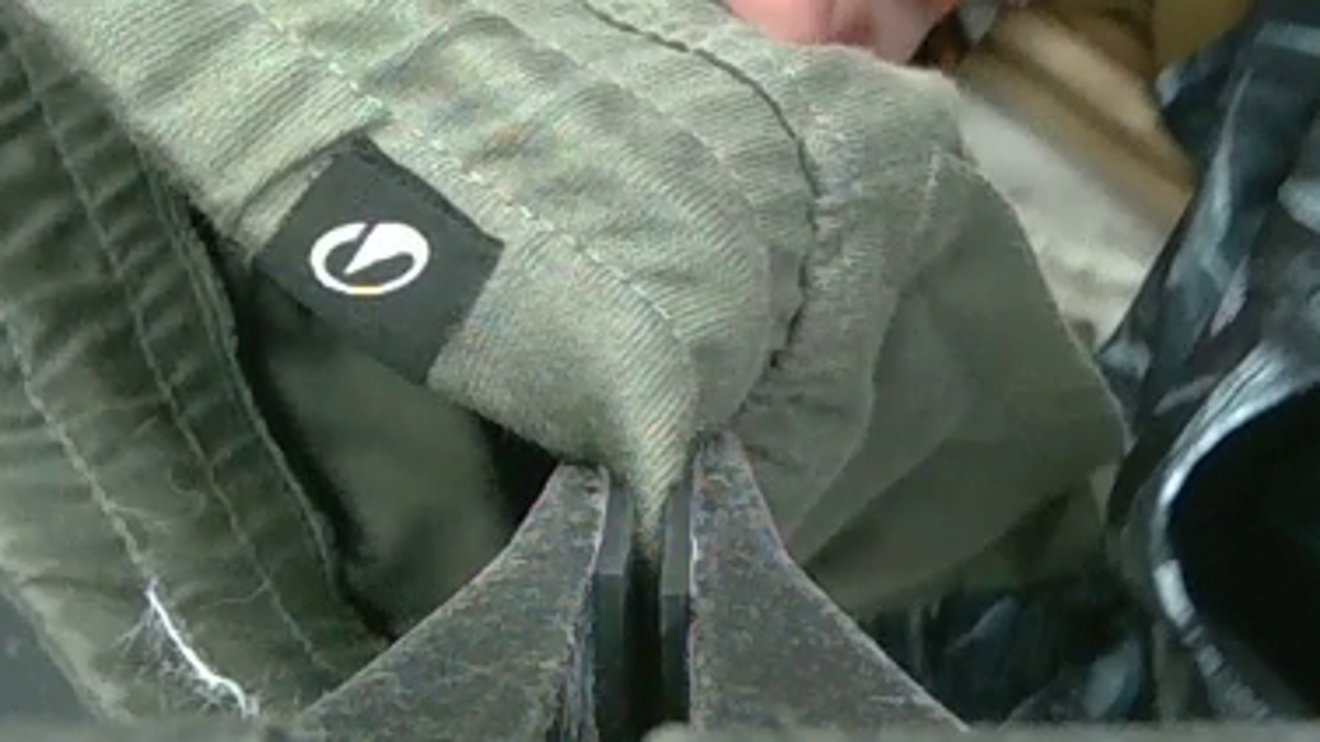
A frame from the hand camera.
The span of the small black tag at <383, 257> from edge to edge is 2 cm.
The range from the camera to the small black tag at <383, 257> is 13 cm.
